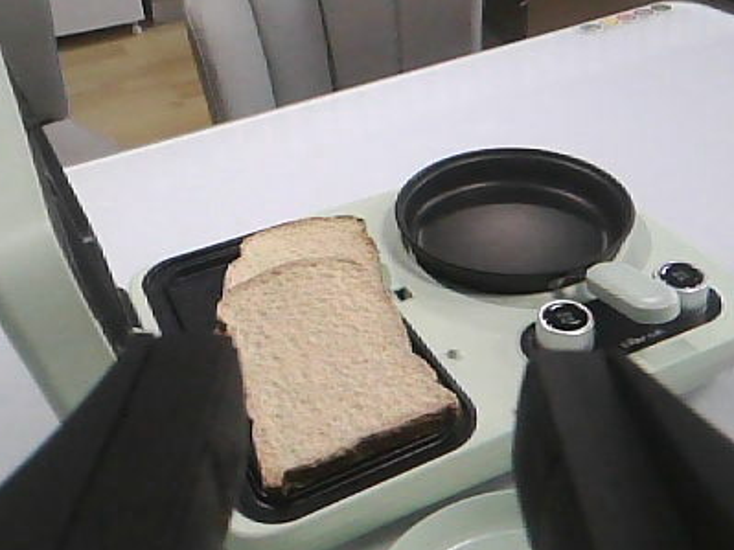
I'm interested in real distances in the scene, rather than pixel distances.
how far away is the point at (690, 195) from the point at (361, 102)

0.364 metres

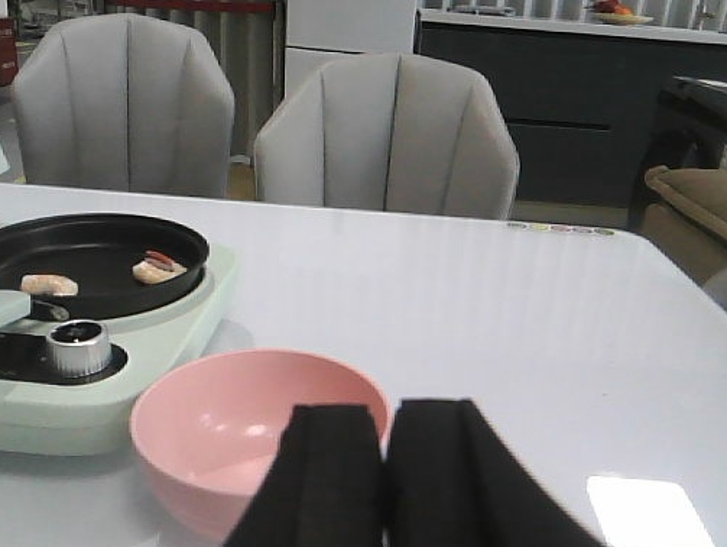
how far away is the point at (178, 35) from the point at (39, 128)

0.394 metres

